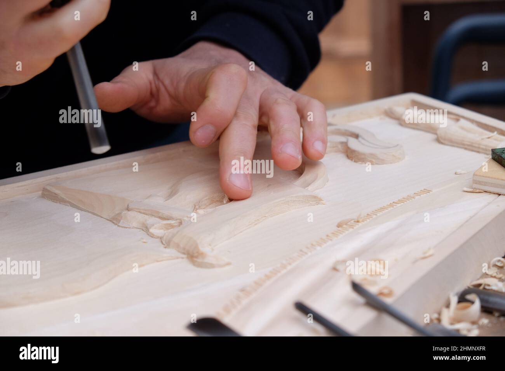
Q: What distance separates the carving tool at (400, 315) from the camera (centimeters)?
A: 55.8
